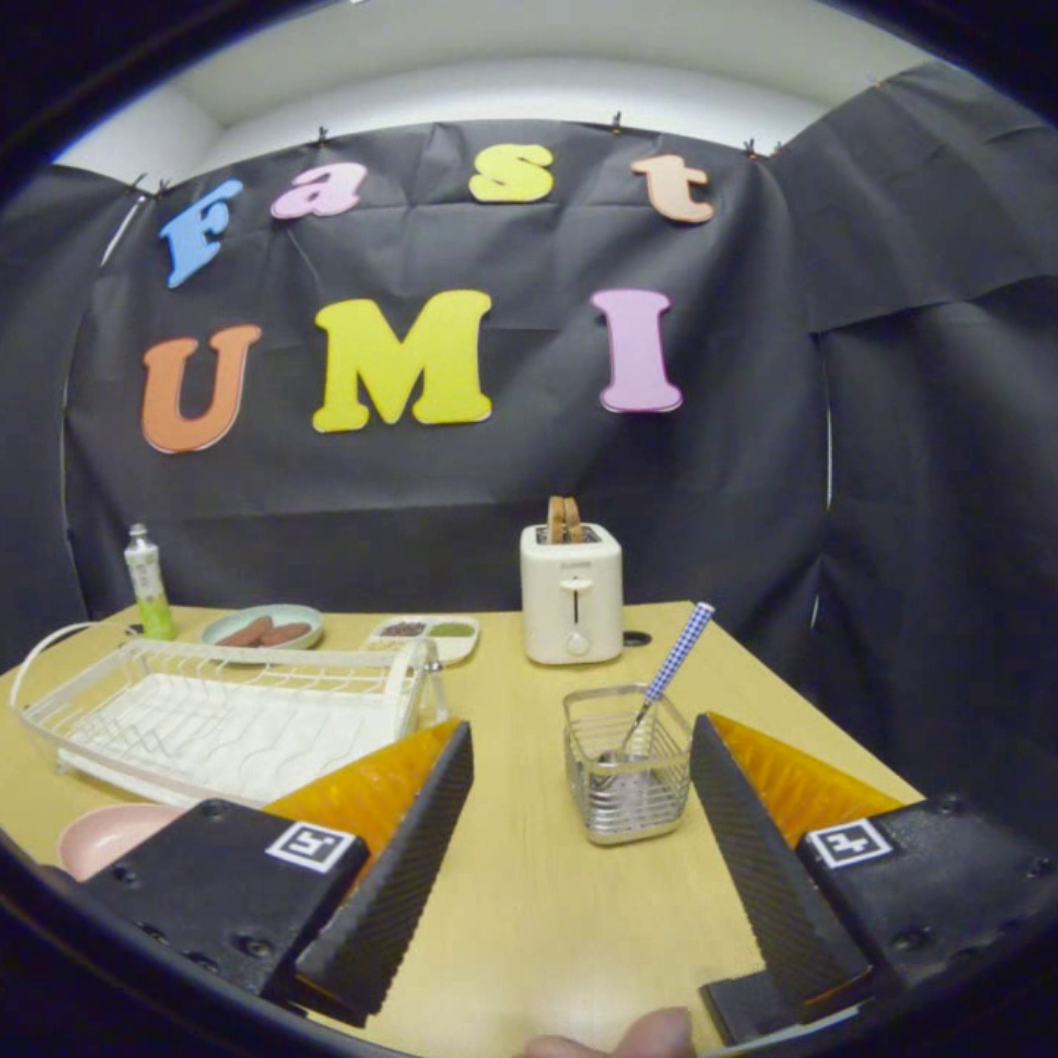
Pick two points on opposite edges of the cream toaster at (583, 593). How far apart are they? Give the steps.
Physical size ≈ 11.5 cm
Edges: (522, 595), (620, 592)
Apparent size = √((620 − 522)² + (595 − 592)²) = 98 px
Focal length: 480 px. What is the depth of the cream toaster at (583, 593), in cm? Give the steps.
Distance = focal length × physical size / apparent size = 480 × 11.5 / 98 = 56.3 cm
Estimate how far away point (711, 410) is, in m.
0.91
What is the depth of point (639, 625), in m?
0.69
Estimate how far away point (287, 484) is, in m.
0.77
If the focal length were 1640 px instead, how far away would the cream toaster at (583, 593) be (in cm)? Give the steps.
Distance = focal length × physical size / apparent size = 1640 × 11.5 / 98 = 192.4 cm
